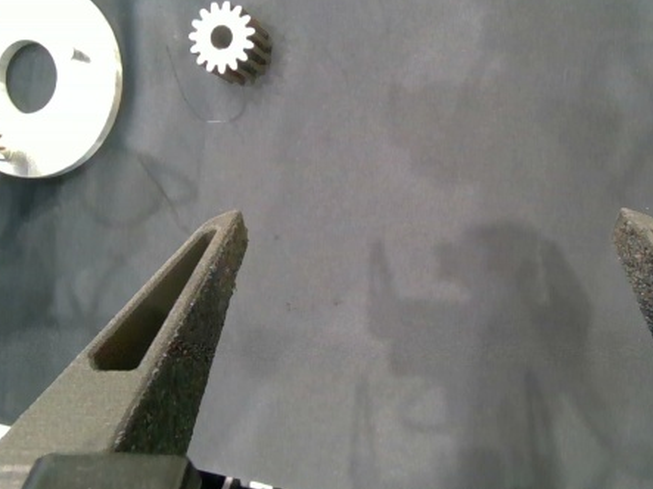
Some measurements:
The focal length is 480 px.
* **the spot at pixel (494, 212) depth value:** 27.2 centimeters
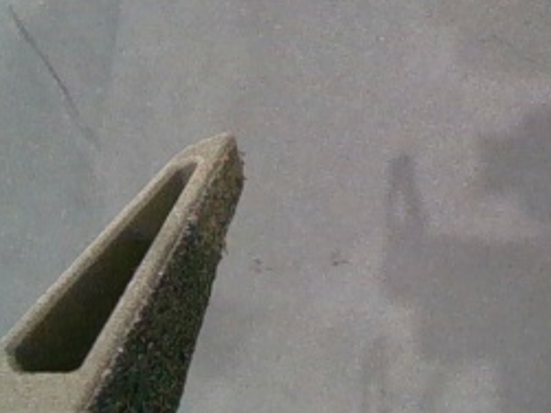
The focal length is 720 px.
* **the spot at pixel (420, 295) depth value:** 27.5 centimeters
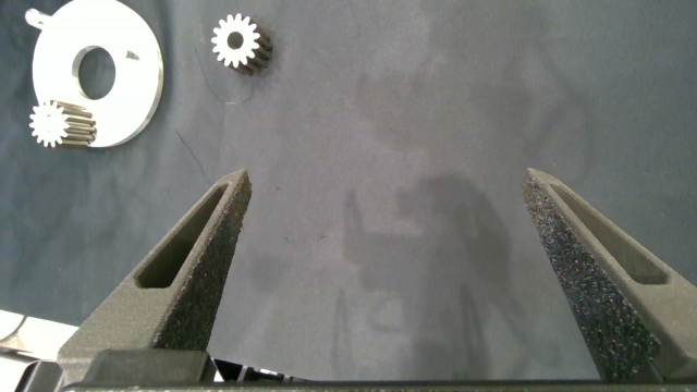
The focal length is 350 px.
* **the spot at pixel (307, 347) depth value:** 31.0 centimeters
